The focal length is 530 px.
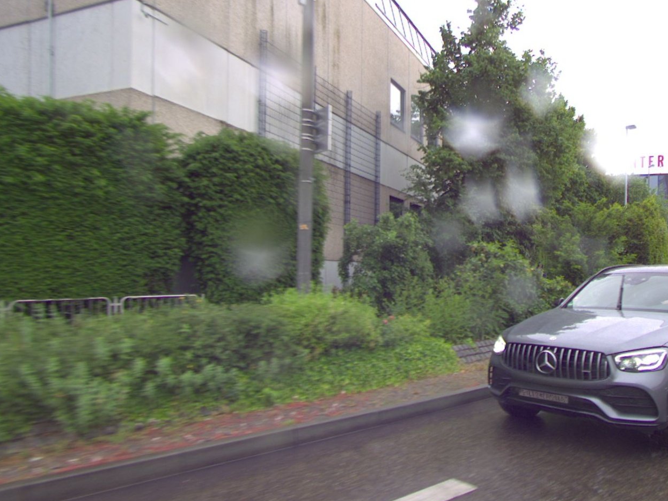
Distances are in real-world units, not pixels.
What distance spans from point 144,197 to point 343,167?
929 centimetres

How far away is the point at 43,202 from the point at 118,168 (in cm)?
119

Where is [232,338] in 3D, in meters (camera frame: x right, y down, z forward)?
(-1.04, 0.89, 5.70)

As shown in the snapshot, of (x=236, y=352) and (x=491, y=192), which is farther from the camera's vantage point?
(x=491, y=192)

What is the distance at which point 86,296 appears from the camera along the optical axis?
8937 mm

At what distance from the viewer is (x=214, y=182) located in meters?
10.1

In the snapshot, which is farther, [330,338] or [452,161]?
[452,161]

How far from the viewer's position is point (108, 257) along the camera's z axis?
29.8ft

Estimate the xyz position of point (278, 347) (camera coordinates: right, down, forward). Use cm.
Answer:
(-59, 102, 585)

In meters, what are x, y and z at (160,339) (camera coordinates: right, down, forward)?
(-1.63, 0.82, 5.29)

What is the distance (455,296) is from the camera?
8.75 m

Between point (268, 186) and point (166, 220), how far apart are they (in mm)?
1965

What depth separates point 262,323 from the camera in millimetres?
5803

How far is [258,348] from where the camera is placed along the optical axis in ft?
19.0

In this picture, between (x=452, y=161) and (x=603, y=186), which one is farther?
(x=603, y=186)

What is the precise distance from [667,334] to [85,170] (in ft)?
27.3

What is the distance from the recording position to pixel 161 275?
31.9 ft

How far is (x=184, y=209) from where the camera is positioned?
1004 centimetres

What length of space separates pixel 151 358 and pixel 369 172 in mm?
15379

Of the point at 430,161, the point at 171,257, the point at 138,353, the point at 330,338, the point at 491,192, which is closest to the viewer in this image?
the point at 138,353

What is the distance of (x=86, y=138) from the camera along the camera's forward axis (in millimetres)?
8706

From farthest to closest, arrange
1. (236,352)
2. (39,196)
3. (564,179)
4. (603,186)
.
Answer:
(603,186)
(564,179)
(39,196)
(236,352)

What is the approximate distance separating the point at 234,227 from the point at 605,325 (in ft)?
23.4
